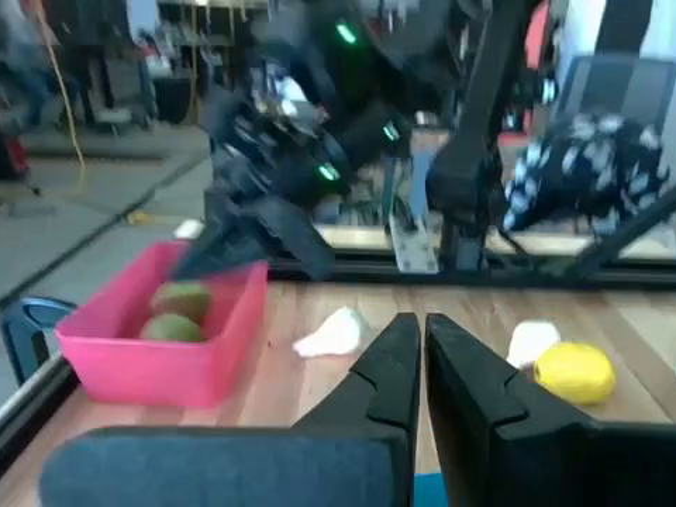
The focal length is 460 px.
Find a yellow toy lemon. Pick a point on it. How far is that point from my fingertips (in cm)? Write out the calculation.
Where the fingertips would meet: at (425, 337), depth ≈ 11.0 cm
Yellow toy lemon: at (572, 368), depth ≈ 37.9 cm
Forward = object depth - fingertip depth = 37.9 - 11.0 = 26.9 cm
Right of the fingertips ≈ 14.8 cm
Down from the fingertips ≈ 7.4 cm
Distance = sqrt(forward^2 + right^2 + down^2) = sqrt(26.9^2 + 14.8^2 + 7.4^2) = 31.6 cm
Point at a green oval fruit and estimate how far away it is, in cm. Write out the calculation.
Location: (180, 297)
Opposite edges: (155, 294), (209, 305)
Span in the image = sqrt((209 - 155)^2 + (305 - 294)^2) = 55 px
Real span ≈ 5.4 cm
Distance from the camera = focal length * real span / span in the image = 460 * 5.4 / 55 = 45.2 cm
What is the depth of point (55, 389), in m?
0.354
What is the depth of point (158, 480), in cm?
3.6
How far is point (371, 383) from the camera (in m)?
0.070
